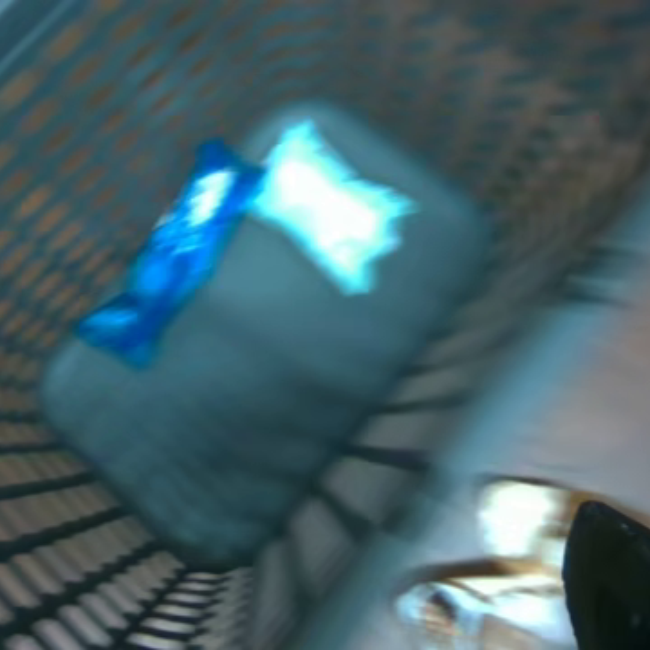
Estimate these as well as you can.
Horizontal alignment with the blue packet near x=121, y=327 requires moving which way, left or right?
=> Left
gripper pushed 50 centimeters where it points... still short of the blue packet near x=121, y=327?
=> No
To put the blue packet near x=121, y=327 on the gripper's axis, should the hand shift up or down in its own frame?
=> Down
